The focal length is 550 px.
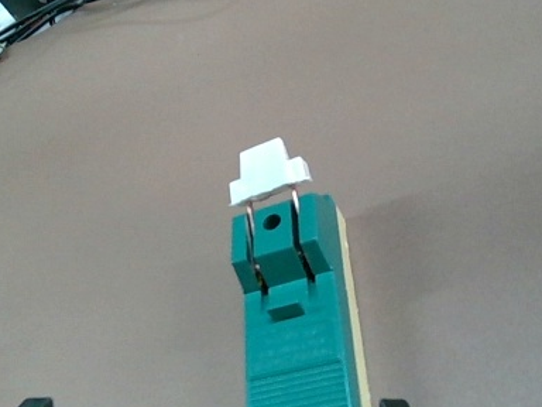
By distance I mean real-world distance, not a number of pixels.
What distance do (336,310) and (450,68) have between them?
17.8cm

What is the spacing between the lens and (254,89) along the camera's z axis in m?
0.39

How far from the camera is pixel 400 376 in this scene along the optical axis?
0.728 feet

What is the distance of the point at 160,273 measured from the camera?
31.8 centimetres

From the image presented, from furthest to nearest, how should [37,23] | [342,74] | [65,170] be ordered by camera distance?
[37,23], [65,170], [342,74]

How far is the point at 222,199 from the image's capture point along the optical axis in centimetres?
33.5

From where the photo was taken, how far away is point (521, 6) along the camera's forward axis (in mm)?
331

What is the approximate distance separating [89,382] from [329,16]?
30.0cm

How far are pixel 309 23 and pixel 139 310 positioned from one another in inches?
9.73

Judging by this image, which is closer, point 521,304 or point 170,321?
point 521,304

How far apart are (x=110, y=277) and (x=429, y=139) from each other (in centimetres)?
20.4

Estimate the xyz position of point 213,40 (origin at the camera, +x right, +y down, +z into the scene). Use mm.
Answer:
(-48, -136, 463)

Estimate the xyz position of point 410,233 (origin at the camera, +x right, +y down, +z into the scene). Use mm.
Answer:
(67, 15, 264)

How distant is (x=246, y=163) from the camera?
0.861 feet

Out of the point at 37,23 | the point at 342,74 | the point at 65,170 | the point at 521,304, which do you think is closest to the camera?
the point at 521,304

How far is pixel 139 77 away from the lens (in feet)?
1.57

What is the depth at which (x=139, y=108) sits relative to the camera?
44.6 cm

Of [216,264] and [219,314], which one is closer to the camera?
[219,314]

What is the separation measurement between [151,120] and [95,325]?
0.18 meters

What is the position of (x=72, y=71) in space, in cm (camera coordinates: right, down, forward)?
(-19.8, -13.1, 54.7)

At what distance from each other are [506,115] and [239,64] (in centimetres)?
21.0

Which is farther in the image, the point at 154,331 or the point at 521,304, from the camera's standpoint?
the point at 154,331

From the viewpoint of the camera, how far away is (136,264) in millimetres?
331
